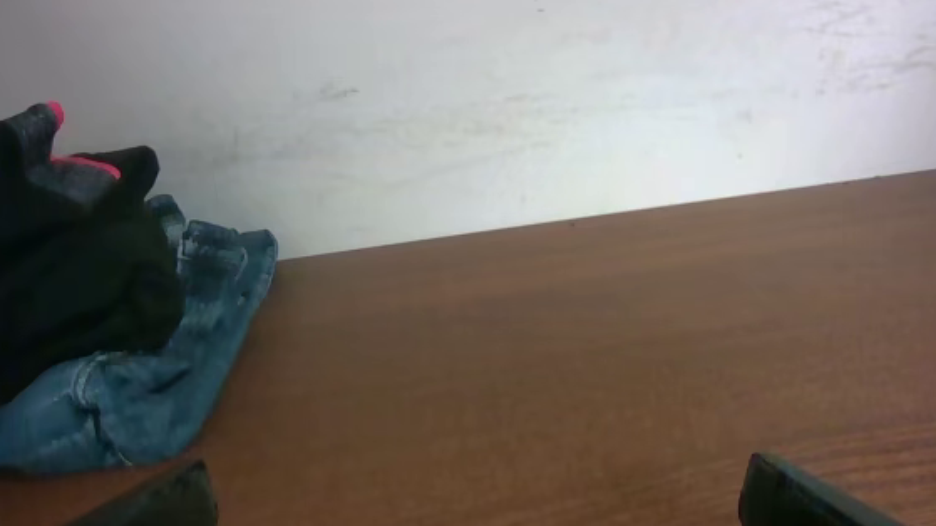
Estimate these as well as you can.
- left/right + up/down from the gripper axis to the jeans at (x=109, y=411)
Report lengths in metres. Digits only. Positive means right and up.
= [-0.229, -0.137]
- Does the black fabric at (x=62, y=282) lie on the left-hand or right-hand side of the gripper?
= left
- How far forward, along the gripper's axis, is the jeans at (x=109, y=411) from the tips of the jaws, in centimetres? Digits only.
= 19.4
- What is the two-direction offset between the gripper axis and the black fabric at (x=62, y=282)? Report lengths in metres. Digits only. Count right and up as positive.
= [-0.271, -0.073]
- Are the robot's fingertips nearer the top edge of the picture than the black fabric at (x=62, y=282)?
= no
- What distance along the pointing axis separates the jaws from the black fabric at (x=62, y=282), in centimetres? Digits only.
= 24.4
